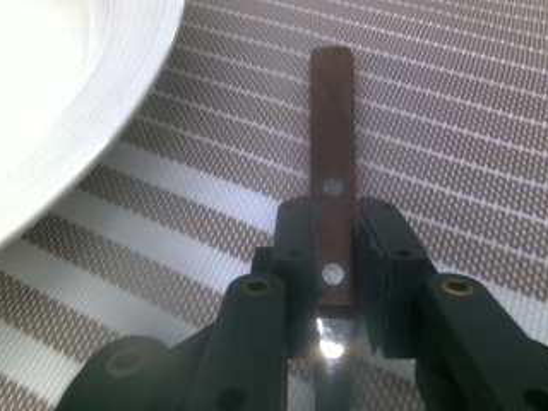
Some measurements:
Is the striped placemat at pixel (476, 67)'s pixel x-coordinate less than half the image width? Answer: no
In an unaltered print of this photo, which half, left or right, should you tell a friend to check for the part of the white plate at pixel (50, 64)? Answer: left
